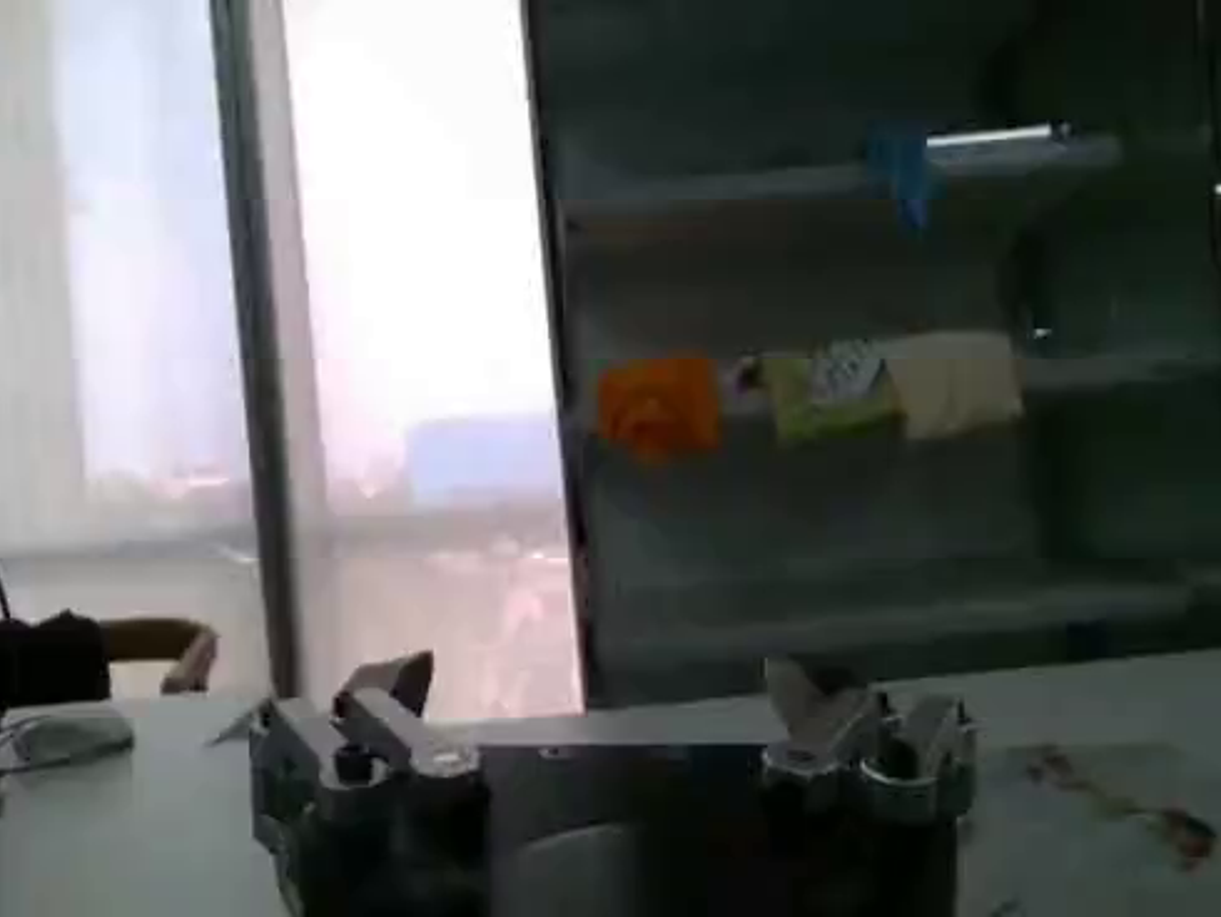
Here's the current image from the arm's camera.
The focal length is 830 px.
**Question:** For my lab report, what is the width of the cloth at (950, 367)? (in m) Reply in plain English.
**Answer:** For the cloth at (950, 367), the width is 0.192 m.

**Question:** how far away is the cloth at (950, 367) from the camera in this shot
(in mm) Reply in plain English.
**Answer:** The distance from the camera to the cloth at (950, 367) is 1248 mm.

